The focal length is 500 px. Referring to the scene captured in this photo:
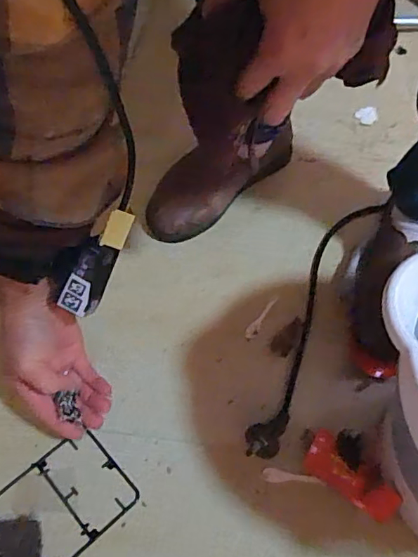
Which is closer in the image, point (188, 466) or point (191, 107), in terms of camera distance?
point (188, 466)

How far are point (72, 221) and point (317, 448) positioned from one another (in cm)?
32.7

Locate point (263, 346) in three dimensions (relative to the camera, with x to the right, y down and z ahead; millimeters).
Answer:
(61, 77, 557)

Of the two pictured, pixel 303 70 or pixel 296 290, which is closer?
pixel 303 70

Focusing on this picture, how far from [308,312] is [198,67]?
1.078 ft

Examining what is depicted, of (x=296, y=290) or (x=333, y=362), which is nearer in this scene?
(x=333, y=362)

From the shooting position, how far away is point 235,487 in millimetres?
473

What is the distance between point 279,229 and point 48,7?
45.8 centimetres

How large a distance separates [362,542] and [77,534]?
26.2 cm

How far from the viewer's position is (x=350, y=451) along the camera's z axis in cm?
48.4

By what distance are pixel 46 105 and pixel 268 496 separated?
387 millimetres

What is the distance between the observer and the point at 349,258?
61.9cm

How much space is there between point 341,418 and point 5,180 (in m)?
0.39

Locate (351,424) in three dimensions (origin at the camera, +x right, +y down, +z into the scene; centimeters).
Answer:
(14.4, 14.8, 50.0)

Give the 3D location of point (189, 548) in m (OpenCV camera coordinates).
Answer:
(-0.018, 0.249, 0.445)

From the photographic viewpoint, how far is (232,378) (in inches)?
21.14

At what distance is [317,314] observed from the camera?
576mm

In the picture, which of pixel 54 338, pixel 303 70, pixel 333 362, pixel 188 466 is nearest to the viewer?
pixel 303 70

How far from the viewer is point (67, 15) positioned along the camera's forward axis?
0.774ft

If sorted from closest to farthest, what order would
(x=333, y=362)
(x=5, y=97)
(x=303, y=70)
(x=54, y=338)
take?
(x=5, y=97)
(x=303, y=70)
(x=54, y=338)
(x=333, y=362)

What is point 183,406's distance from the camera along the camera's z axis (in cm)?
52.1

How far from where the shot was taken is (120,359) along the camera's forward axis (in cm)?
54.3

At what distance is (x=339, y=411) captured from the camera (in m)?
0.51
